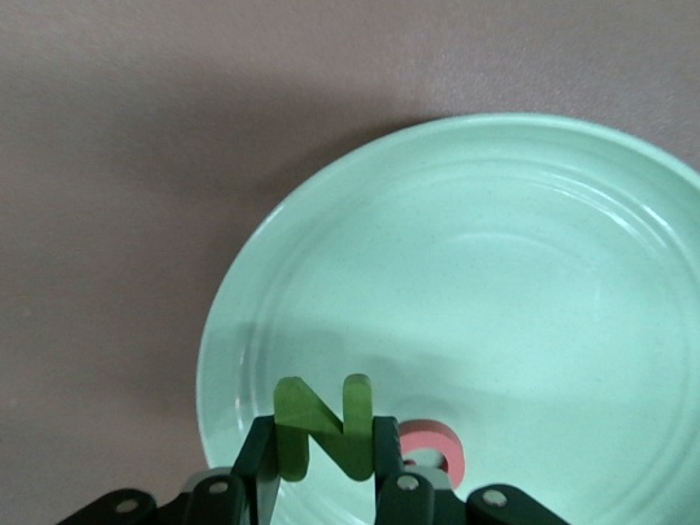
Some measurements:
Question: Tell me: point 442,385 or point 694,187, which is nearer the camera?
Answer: point 694,187

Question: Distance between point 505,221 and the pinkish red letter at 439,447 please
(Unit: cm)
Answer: 8.8 cm

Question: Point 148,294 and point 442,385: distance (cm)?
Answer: 11.7 cm

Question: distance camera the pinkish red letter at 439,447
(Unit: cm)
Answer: 19.0 cm

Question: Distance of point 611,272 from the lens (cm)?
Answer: 17.5 cm

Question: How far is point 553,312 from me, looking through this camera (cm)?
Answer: 18.1 cm

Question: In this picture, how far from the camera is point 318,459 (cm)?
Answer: 19.7 cm

